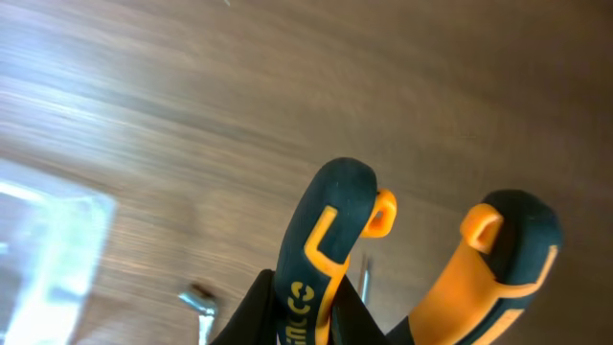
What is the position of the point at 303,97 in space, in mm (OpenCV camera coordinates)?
(-1, -73, 307)

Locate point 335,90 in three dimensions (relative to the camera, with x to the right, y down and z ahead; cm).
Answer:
(3.2, -8.0, 31.0)

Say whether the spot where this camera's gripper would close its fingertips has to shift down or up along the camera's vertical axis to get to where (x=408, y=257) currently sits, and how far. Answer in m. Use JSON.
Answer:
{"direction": "down", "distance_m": 0.054}

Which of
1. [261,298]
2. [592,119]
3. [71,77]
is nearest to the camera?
[261,298]

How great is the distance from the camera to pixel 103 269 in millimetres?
295

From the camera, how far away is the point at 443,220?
0.324 meters

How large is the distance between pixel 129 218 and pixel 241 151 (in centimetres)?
12.4

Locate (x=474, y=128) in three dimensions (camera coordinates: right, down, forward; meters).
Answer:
(0.179, -0.045, 0.324)

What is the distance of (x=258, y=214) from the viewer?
1.005 feet

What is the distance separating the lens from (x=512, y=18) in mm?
324

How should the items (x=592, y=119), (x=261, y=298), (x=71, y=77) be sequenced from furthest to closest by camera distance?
1. (x=592, y=119)
2. (x=71, y=77)
3. (x=261, y=298)

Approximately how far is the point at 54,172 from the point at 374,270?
12.73 inches

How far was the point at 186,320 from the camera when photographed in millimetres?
303

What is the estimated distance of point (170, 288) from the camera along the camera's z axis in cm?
30.1

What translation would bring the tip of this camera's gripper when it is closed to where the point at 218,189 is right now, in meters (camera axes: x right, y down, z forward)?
(-0.082, -0.017, 0.207)

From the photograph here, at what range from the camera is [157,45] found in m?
0.293

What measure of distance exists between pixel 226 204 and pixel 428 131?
21.7cm

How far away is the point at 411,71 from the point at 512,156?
0.469 ft

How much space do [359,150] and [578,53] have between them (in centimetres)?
26.4

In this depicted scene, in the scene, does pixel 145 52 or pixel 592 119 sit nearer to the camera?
pixel 145 52

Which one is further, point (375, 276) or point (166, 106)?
point (375, 276)

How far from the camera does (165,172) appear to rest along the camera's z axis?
29.7 cm

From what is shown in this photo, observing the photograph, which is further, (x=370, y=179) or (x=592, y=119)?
(x=592, y=119)

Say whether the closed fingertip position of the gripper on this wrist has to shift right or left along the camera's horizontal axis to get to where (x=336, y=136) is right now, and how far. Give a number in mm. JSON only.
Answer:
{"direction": "right", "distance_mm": 33}

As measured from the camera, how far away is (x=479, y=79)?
32.3 cm

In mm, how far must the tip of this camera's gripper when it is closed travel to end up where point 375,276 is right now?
247
